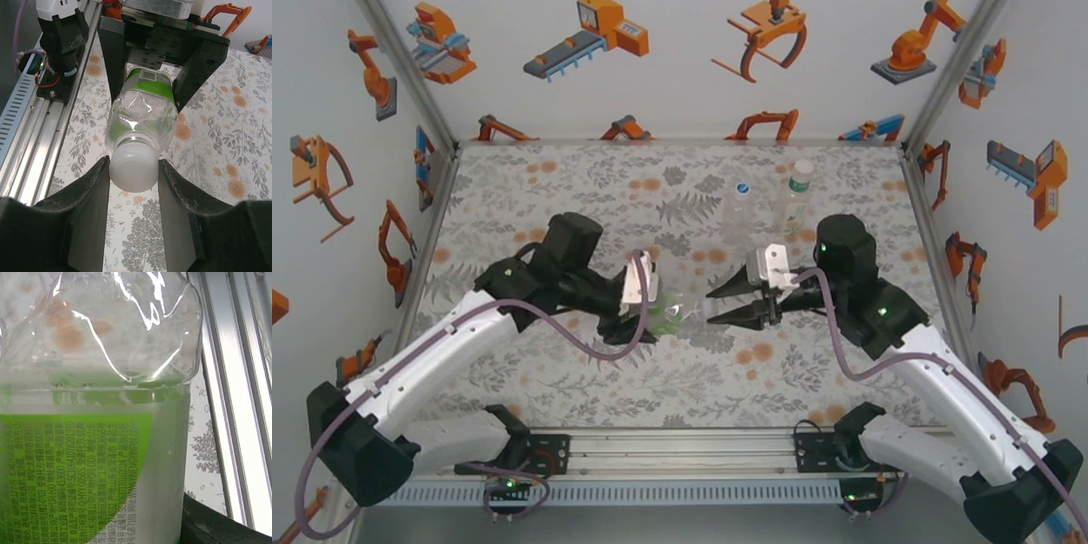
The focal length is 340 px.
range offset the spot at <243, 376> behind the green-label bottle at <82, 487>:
12.2 inches.
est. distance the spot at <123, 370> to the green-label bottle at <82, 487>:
1.0 inches.
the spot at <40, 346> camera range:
2.6 inches.
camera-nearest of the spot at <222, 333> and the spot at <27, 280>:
The spot at <27, 280>.
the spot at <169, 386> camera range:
2.7 inches.
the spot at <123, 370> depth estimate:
2.6 inches.
